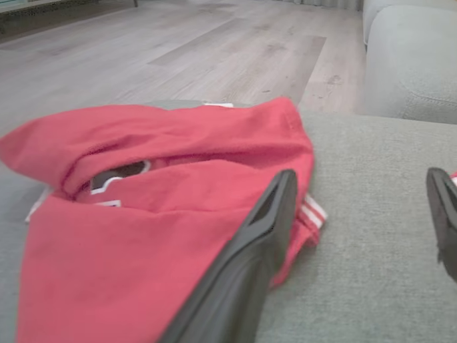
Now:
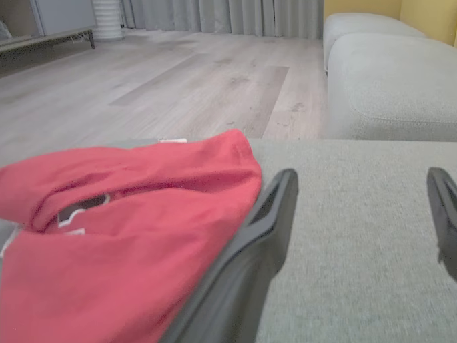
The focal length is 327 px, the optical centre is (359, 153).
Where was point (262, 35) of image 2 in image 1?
[301, 2]
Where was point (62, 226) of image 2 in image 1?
[95, 194]
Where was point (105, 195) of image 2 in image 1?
[144, 162]
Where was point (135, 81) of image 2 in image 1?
[174, 41]
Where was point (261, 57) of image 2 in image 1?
[299, 25]
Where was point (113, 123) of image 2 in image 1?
[152, 82]
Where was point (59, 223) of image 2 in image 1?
[92, 190]
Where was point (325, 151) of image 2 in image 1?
[379, 130]
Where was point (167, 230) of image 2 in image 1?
[215, 212]
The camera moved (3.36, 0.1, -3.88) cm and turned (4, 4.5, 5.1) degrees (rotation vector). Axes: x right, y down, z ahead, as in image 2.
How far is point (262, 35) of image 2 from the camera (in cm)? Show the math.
In image 1: (301, 2)
Lens distortion: small
Without the rotation = (301, 2) rotated by (-4, -4.5, -5.1) degrees = (264, 33)
Parallax in x = 264 − 262 = 2 px, too small to triangulate
Depth ≈ 345.9 cm
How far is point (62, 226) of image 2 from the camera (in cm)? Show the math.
In image 1: (95, 194)
Lens distortion: too large to triangulate
Depth ≈ 20.0 cm
